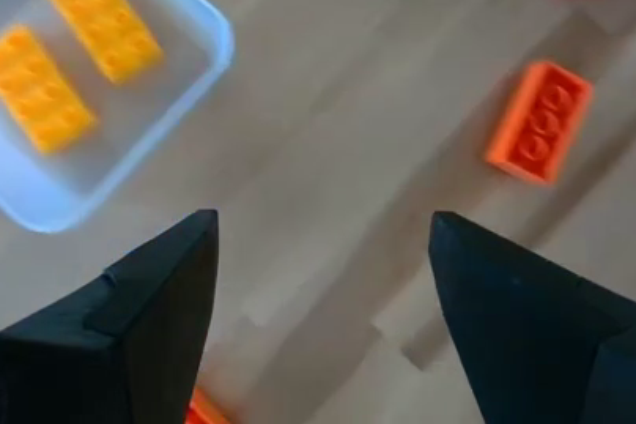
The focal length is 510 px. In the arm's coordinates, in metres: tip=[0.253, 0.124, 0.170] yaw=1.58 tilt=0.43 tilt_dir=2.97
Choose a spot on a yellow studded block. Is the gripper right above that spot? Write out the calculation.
Yellow studded block: pixel (22, 74)
Spot straight below the gripper: (278, 205)
Gap right in the picture ≈ -0.134 m
Gap up in the picture ≈ 0.069 m
Picture right, in the arm's axes = (cos(yaw), sin(yaw)) = (cos(1.58), sin(1.58)) = (-0.009, 1.000)
Picture up, in the arm's axes = (-sin(yaw), cos(yaw)) = (-1.000, -0.009)
Move = gap right * picture right + gap up * picture up = -0.134 * (-0.009, 1.000) + 0.069 * (-1.000, -0.009) = (-0.068, -0.135) m
New position = tip + move = (0.253, 0.124) + (-0.068, -0.135) = (0.185, -0.011) m
Distance to move = sqrt((-0.068)^2 + (-0.135)^2) = 0.151 m
Lined up (within 0.02 m)? 0.151 >= 0.02, so no
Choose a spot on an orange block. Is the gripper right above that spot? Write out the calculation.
Orange block: pixel (551, 101)
Spot straight below the gripper: (278, 205)
Gap right in the picture ≈ 0.159 m
Gap up in the picture ≈ 0.060 m
Picture right, in the arm's axes = (cos(yaw), sin(yaw)) = (cos(1.58), sin(1.58)) = (-0.009, 1.000)
Picture up, in the arm's axes = (-sin(yaw), cos(yaw)) = (-1.000, -0.009)
Move = gap right * picture right + gap up * picture up = 0.159 * (-0.009, 1.000) + 0.060 * (-1.000, -0.009) = (-0.061, 0.158) m
New position = tip + move = (0.253, 0.124) + (-0.061, 0.158) = (0.192, 0.282) m
Distance to move = sqrt((-0.061)^2 + 0.158^2) = 0.169 m
Lined up (within 0.02 m)? 0.169 >= 0.02, so no
